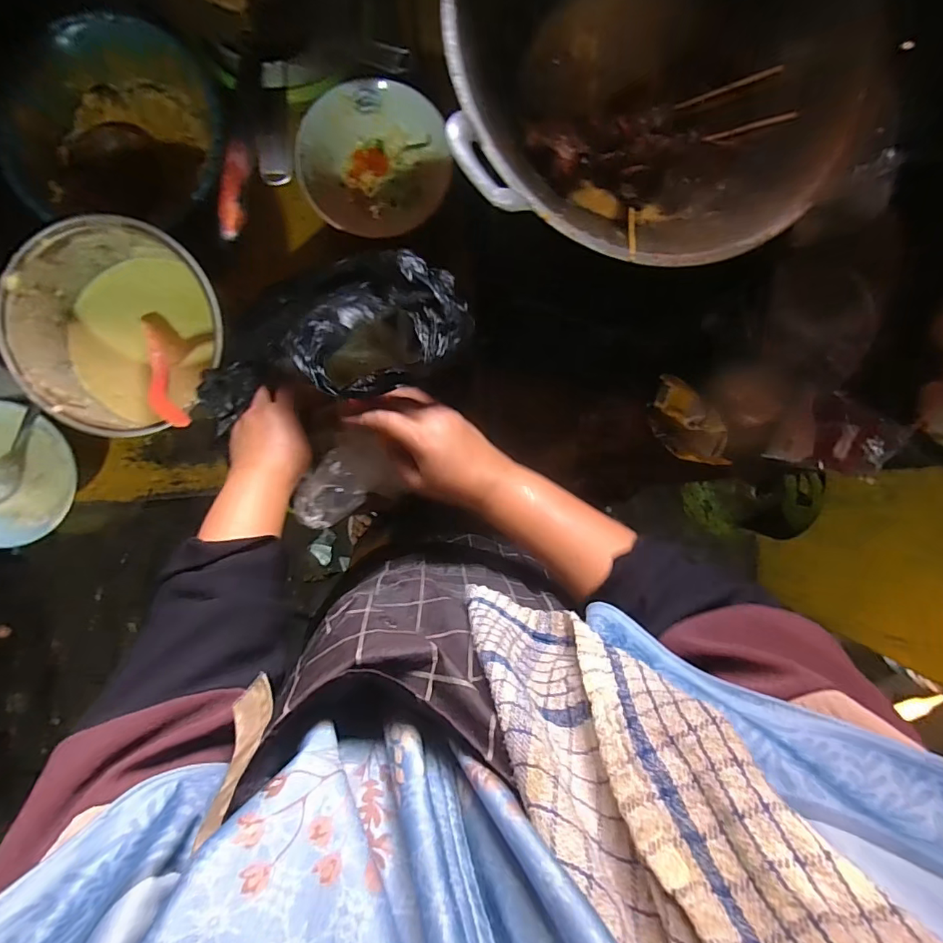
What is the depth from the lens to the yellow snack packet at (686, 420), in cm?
62.8
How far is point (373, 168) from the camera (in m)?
0.521
